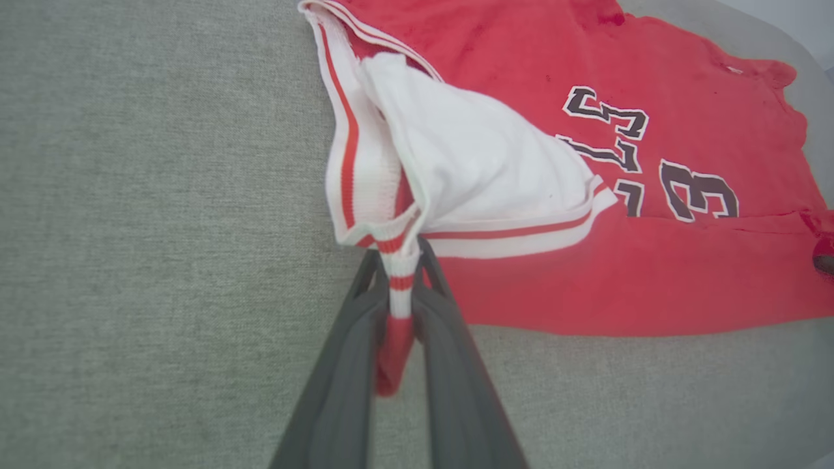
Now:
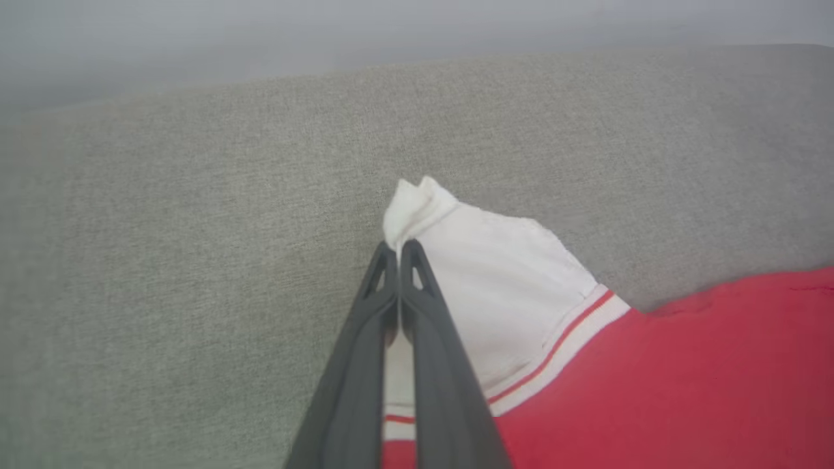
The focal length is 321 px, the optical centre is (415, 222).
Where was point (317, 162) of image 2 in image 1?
out of view
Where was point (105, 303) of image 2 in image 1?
out of view
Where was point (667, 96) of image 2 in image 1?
out of view
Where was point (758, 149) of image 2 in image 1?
[701, 18]
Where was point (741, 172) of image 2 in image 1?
[685, 23]
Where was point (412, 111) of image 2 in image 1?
out of view
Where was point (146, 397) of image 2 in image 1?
out of view
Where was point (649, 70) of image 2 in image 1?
out of view
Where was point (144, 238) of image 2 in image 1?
out of view
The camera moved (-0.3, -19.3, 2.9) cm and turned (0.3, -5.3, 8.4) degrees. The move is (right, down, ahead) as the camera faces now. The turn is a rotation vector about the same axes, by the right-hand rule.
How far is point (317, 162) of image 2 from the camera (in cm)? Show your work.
In image 1: out of view, so can't triangulate
Depth by eye ≈ 21.5 cm
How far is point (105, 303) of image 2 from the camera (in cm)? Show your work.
In image 1: out of view, so can't triangulate
Depth by eye ≈ 16.8 cm
